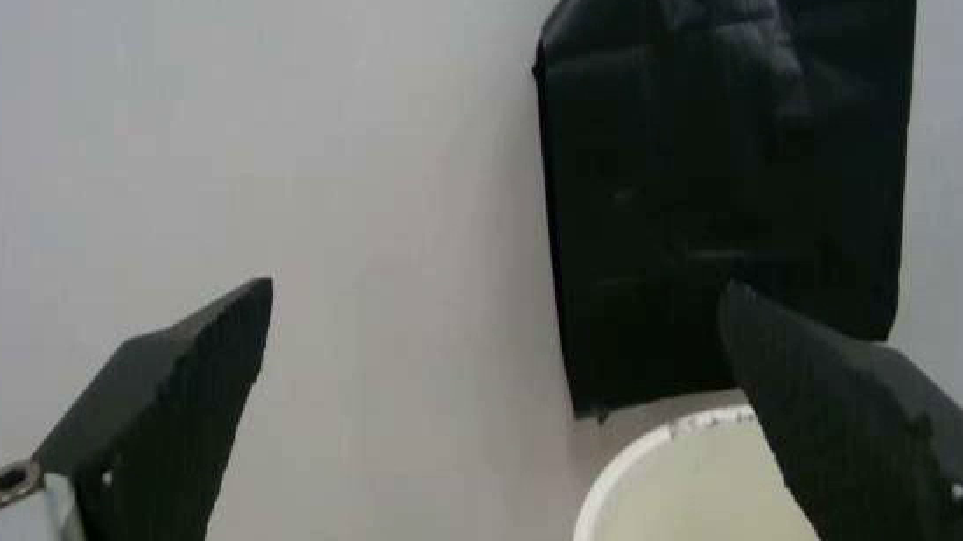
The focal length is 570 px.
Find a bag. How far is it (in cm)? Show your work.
Location: (724, 60)
Edges: (543, 146), (906, 146)
Span in pixels = 906 - 543 = 363 px
True span ≈ 30.4 cm
Distance = focal length · true span / span in pixels = 570 · 30.4 / 363 = 47.7 cm
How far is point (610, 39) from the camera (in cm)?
45.4
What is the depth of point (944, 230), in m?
0.60
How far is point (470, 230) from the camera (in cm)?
54.3
